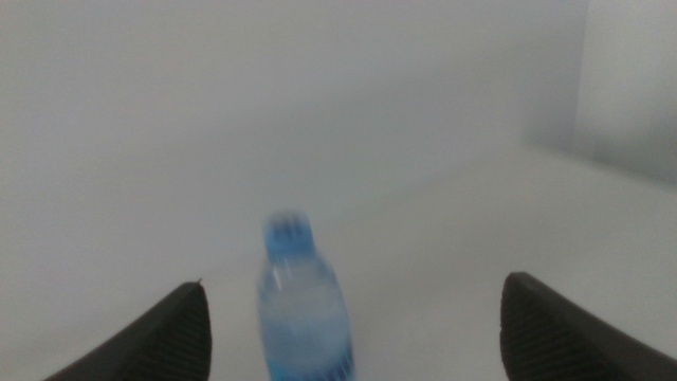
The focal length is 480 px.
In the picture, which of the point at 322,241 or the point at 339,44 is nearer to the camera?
the point at 339,44

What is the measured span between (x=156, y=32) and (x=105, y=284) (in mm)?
246

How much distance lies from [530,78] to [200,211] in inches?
21.11

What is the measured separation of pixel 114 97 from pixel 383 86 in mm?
303

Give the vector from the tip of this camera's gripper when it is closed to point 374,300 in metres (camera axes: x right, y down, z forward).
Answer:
(0.035, 0.084, 0.387)

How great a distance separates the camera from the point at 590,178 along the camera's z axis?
27.11 inches

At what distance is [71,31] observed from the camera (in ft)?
1.285

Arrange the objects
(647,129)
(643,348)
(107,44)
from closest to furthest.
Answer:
(643,348) < (107,44) < (647,129)

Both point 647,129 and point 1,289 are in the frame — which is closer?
point 1,289

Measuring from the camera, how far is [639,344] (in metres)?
0.083

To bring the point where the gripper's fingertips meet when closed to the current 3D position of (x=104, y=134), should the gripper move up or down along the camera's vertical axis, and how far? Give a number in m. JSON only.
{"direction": "up", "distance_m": 0.081}

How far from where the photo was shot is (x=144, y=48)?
42.5 centimetres

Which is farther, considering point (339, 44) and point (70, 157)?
point (339, 44)

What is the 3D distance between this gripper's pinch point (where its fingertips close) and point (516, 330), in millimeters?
38

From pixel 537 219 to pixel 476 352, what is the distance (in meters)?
0.239

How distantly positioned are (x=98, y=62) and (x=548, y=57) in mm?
638

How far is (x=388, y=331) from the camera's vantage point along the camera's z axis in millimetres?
468

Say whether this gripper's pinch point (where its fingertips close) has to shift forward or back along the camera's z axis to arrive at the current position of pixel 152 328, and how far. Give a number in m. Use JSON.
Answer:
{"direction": "back", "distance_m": 0.027}

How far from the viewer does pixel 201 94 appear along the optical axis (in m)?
0.465

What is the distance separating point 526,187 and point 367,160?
0.790ft

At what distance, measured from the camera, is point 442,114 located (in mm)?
659

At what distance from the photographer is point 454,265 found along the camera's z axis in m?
0.547

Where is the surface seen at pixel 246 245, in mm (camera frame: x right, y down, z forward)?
(-105, 62, 549)

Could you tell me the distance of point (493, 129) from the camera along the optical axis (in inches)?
28.69

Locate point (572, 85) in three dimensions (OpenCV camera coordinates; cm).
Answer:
(39.2, -17.7, 80.6)

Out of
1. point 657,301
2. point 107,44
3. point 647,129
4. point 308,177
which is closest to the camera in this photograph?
point 107,44

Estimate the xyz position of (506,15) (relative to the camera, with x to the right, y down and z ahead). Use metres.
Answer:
(0.232, -0.243, 0.667)
